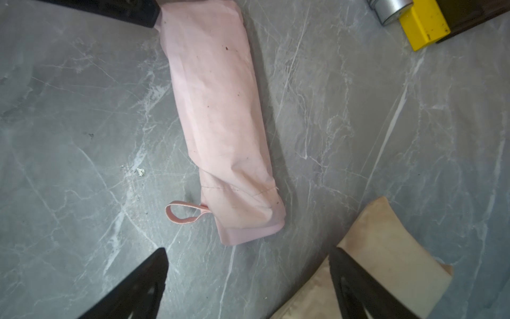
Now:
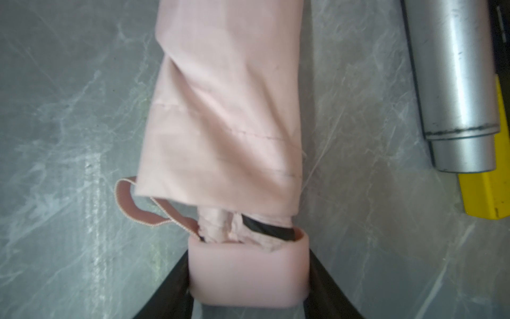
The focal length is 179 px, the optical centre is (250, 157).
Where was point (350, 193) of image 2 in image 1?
[326, 54]
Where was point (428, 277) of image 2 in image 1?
[394, 97]
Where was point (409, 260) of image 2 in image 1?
[377, 88]
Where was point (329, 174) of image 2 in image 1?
[309, 45]
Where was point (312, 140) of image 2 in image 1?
[293, 27]
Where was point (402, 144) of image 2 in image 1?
[355, 16]
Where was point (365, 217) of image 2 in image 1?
[340, 67]
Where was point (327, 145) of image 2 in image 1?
[303, 28]
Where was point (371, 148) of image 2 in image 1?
[334, 23]
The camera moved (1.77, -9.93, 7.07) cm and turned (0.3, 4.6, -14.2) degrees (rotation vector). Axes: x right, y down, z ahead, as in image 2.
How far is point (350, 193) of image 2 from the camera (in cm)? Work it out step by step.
Match in image 1: (326, 54)
Lens distortion: small, but non-square pixels can throw off triangulation
Depth by eye ≈ 11.9 cm
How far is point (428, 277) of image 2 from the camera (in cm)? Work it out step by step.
Match in image 1: (394, 97)
Lens distortion: small, but non-square pixels can throw off triangulation
Depth by eye ≈ 12.6 cm
